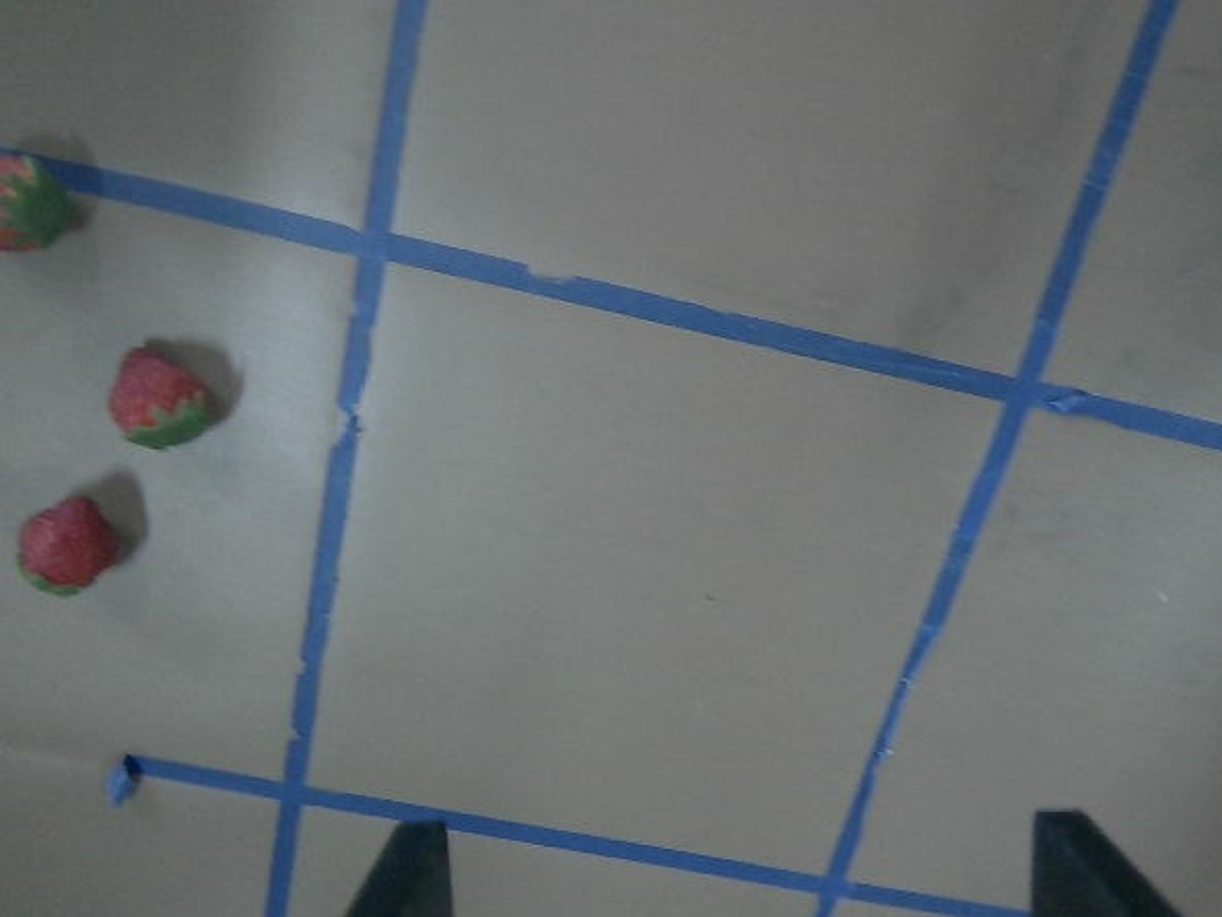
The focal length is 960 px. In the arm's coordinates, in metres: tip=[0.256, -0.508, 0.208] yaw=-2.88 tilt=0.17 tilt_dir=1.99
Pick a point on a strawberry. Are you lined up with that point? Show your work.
Strawberry: pixel (66, 542)
Spot straight below the gripper: (682, 493)
Gap right in the image ≈ -0.223 m
Gap up in the image ≈ -0.005 m
Image right, in the arm's axes = (cos(yaw), sin(yaw)) = (cos(-2.88), sin(-2.88)) = (-0.966, -0.259)
Image up, in the arm's axes = (-sin(yaw), cos(yaw)) = (0.259, -0.966)
Move = gap right × image right + gap up × image up = -0.223 × (-0.966, -0.259) + (-0.005) × (0.259, -0.966) = (0.214, 0.063) m
Goal = tip + move = (0.256, -0.508) + (0.214, 0.063) = (0.470, -0.445) m
Length of the move = √(0.214² + 0.063²) = 0.223 m
Lined up (within 0.02 m)? 0.223 ≥ 0.02, so no
